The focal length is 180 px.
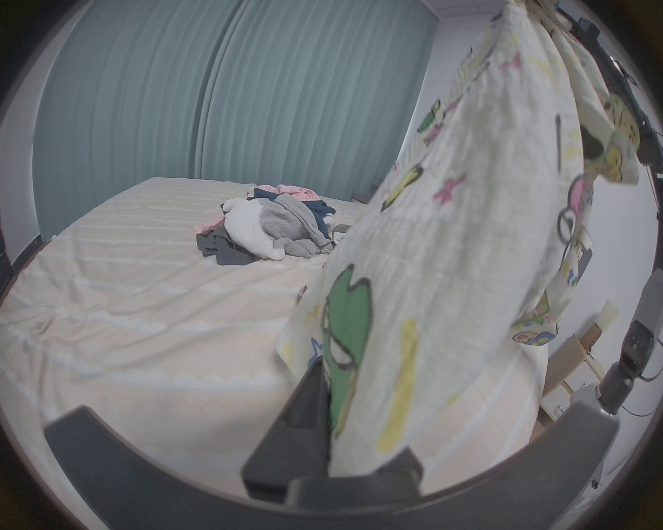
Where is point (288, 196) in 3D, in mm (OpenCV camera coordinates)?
(-107, -174, 431)

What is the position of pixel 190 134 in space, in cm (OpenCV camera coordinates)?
(-88.8, -82.5, 78.2)

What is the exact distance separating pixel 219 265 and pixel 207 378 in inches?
8.30

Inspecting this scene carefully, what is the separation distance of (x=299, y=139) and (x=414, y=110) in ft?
4.10

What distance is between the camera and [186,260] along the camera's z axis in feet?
0.92

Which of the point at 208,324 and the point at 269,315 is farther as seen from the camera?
the point at 269,315

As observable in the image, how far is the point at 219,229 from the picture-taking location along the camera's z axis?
316mm

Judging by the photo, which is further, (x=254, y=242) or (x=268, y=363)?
(x=254, y=242)

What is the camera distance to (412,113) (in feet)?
4.47

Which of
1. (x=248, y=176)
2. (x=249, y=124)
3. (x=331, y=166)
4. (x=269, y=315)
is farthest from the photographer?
(x=331, y=166)

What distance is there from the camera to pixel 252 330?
0.697 feet

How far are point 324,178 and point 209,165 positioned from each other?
2.923ft

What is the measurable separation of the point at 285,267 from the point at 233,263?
0.331 feet

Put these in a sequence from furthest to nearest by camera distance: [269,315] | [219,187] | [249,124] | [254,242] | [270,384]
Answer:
[249,124] > [219,187] > [254,242] > [269,315] > [270,384]

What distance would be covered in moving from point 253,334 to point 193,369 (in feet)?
0.28

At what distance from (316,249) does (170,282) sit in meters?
0.31

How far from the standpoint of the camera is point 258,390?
6.00 inches

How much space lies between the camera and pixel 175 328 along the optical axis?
6.65 inches

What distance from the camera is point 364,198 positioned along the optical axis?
1.64 m

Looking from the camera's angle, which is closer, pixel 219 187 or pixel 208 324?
pixel 208 324

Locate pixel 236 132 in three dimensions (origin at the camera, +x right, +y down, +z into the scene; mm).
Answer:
(-630, -880, 933)

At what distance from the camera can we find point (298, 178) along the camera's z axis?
133.1 centimetres

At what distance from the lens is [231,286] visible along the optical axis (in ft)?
0.87
